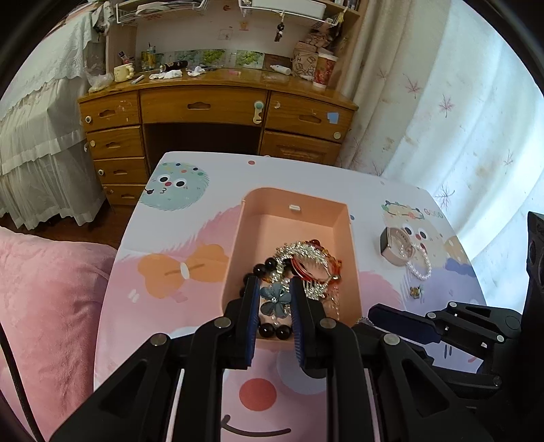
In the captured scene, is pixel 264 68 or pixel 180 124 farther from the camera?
pixel 264 68

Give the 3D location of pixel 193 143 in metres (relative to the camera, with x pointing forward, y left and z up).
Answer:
(0.785, 0.325, 0.363)

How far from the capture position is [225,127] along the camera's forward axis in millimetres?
721

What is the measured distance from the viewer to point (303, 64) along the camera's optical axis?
0.81 metres

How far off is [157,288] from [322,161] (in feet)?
2.69

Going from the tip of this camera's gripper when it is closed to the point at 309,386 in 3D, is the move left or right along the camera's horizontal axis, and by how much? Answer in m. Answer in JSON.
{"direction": "right", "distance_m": 0.037}

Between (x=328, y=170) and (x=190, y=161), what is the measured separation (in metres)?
0.26

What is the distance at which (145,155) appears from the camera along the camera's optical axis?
751 millimetres

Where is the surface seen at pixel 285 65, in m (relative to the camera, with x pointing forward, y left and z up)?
(0.897, -0.080, 0.917)

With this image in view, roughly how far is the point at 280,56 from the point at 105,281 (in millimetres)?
1255

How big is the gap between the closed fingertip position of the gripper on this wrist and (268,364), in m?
0.10

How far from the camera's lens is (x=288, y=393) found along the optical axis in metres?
0.15

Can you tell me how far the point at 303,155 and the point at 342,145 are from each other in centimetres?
18.7

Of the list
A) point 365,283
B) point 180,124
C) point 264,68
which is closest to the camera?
point 365,283

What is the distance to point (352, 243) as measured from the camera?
0.727 ft

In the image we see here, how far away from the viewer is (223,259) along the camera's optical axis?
0.23 m

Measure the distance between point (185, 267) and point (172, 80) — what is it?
2.275ft

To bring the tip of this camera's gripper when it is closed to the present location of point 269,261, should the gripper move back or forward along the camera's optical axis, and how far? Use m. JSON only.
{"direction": "forward", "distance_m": 0.089}

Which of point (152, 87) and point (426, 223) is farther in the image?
point (152, 87)

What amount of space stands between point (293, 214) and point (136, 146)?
2.659 ft

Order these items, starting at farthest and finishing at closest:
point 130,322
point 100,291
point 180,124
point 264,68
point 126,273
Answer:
point 264,68, point 180,124, point 100,291, point 126,273, point 130,322

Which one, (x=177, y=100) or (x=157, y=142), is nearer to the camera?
(x=177, y=100)

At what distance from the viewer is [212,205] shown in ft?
0.93

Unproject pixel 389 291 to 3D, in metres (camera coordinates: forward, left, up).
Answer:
(0.240, -0.158, -0.081)

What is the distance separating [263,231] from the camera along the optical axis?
265 millimetres

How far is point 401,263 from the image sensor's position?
0.873 feet

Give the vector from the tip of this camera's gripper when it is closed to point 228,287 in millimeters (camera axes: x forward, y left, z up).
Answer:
(39, 35, -13)
